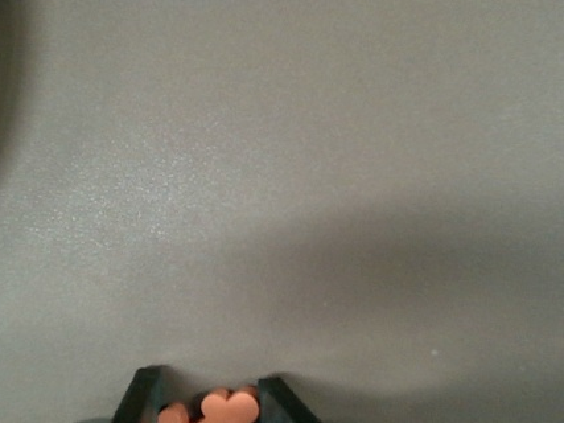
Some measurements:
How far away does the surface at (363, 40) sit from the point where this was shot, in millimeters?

About 157 millimeters

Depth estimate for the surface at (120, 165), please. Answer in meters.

About 0.159 meters

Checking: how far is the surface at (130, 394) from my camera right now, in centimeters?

About 13.8 centimeters

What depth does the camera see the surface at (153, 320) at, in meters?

About 0.157 meters

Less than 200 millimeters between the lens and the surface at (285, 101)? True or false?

True

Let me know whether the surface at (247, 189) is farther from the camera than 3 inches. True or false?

True

